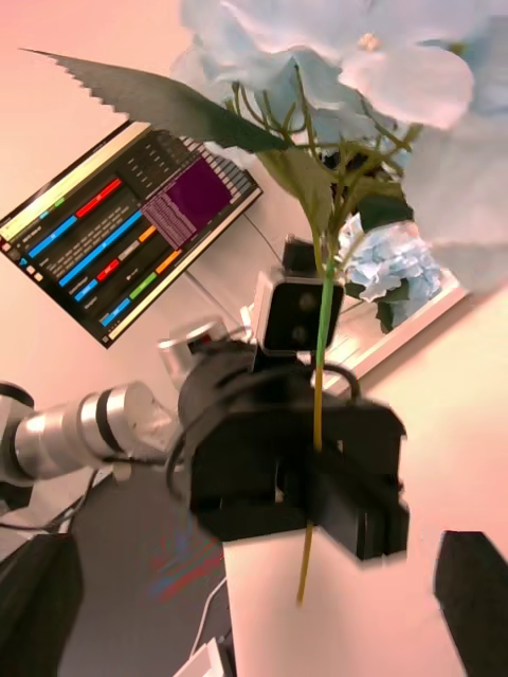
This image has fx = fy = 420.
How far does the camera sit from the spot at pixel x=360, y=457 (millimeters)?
Approx. 210mm.

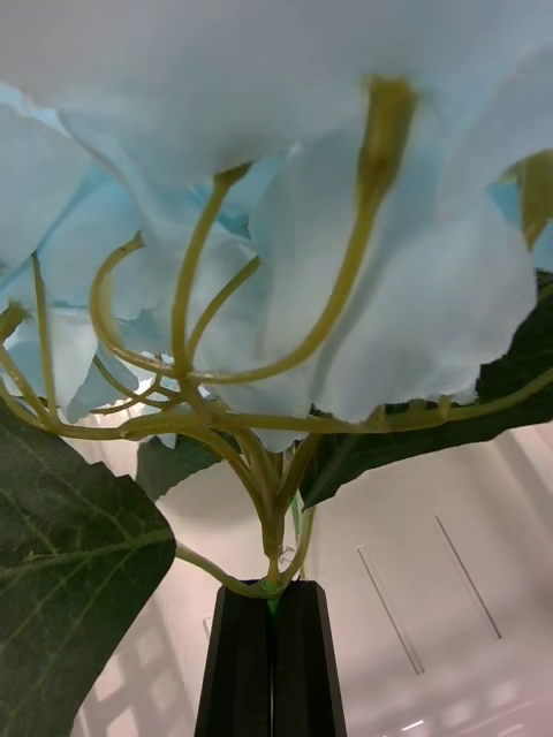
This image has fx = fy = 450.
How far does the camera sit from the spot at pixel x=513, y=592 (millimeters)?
Approx. 256mm.

